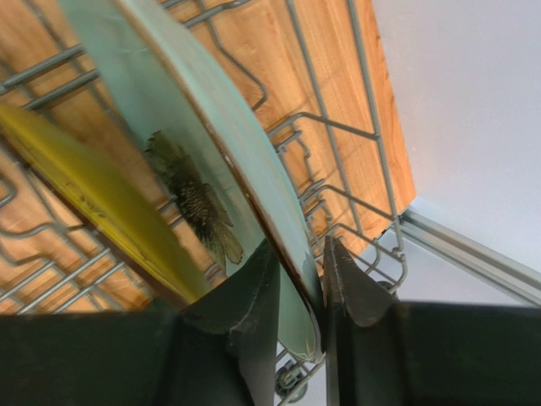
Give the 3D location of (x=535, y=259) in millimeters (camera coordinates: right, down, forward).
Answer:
(289, 61, 370)

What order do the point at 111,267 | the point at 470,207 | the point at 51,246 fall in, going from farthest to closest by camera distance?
1. the point at 470,207
2. the point at 111,267
3. the point at 51,246

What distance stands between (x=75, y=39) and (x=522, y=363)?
0.246 m

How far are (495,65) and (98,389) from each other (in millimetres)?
314

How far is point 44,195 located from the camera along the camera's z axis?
233 mm

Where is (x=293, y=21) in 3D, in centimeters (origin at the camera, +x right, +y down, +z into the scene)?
(1.8, -13.7, 27.2)

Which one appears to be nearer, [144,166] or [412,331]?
[412,331]

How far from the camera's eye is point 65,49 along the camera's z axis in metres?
0.209

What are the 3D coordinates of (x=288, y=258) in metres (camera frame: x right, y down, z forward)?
(0.005, 0.015, 0.101)

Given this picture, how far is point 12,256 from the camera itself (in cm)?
23.7

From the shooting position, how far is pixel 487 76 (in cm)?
26.8

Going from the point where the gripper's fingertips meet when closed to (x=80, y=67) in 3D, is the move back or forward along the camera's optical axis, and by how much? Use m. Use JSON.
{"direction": "forward", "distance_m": 0.067}

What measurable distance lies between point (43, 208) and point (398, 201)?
36.8cm

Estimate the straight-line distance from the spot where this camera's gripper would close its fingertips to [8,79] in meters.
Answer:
0.178

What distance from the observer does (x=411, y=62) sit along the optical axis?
0.319 meters

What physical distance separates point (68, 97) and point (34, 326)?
0.218m

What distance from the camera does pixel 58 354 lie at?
0.110ft

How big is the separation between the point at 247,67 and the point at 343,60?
0.319ft

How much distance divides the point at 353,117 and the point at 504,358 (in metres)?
0.339

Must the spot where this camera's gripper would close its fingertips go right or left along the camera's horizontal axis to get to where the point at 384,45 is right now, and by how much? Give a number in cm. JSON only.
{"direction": "right", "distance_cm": 9.5}

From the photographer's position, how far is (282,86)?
29.3 cm

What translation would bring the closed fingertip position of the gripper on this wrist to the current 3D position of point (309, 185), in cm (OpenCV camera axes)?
(2.6, -3.3, 20.1)

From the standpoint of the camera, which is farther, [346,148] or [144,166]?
[346,148]

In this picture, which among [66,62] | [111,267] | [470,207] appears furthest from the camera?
[470,207]

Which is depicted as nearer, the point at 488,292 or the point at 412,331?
the point at 412,331

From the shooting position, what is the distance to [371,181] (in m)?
0.401

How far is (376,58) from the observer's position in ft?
1.099
